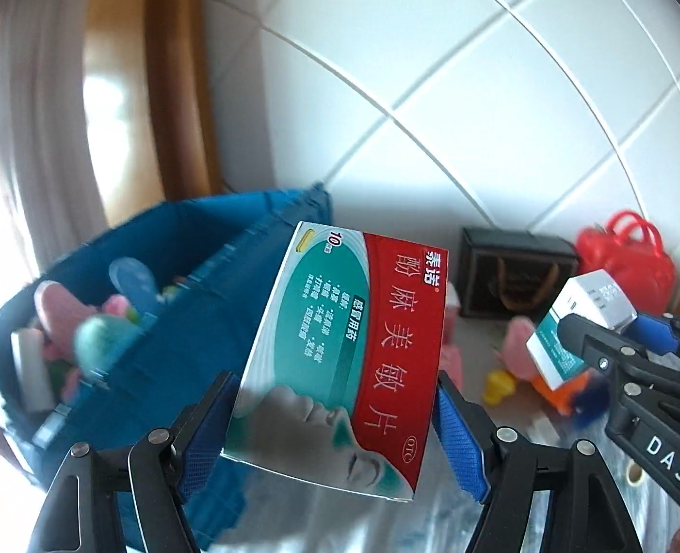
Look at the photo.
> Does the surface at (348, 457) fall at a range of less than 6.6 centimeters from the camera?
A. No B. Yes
A
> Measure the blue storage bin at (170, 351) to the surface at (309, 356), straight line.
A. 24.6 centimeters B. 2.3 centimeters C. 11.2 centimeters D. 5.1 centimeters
C
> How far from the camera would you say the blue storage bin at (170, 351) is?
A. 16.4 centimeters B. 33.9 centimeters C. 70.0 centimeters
A
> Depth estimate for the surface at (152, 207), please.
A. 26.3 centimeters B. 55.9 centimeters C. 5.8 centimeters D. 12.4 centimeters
B
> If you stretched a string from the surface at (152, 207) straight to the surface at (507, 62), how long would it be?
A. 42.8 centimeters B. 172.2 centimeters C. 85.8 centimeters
C
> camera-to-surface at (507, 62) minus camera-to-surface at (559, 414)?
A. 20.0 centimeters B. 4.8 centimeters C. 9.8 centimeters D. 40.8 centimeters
C
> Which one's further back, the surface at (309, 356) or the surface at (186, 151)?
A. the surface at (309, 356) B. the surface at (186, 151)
B
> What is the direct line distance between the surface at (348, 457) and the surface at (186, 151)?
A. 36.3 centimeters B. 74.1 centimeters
B
